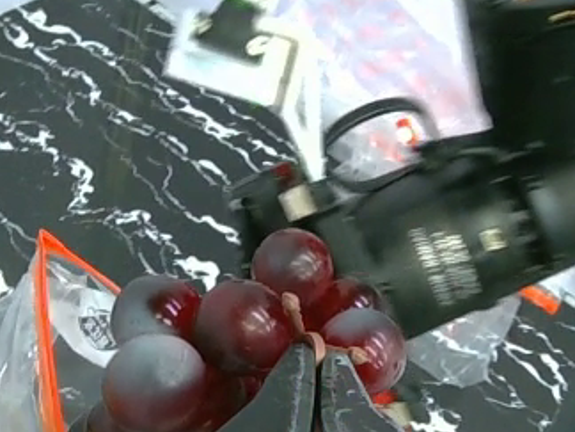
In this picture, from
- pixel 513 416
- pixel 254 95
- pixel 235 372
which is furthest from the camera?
pixel 513 416

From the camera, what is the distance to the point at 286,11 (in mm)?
788

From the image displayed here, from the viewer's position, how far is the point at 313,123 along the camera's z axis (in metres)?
0.230

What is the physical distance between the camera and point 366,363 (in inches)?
5.92

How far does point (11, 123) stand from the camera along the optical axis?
672 mm

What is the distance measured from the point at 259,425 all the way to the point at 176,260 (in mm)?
534

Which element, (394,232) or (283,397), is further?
(394,232)

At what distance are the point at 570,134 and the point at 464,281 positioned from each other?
0.058 metres

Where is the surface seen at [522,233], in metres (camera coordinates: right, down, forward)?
(0.078, 0.006, 0.225)

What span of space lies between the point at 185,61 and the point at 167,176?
1.526 ft

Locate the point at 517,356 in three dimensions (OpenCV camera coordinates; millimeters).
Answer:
(230, 140, 671)

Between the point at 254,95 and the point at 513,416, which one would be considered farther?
the point at 513,416

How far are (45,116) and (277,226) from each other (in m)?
0.526

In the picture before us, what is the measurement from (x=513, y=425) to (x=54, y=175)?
1.578 ft

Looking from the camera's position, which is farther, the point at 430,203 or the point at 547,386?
the point at 547,386

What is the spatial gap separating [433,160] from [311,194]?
0.178 feet

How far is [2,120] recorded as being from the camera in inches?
26.46

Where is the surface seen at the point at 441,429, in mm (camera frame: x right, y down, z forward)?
(136, 188, 590)

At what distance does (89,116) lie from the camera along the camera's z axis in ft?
2.323

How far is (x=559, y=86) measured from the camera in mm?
191

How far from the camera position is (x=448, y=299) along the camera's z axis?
22.9cm

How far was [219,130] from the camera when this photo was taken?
751mm

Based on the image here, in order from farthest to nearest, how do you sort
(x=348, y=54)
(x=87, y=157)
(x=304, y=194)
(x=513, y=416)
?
1. (x=348, y=54)
2. (x=87, y=157)
3. (x=513, y=416)
4. (x=304, y=194)
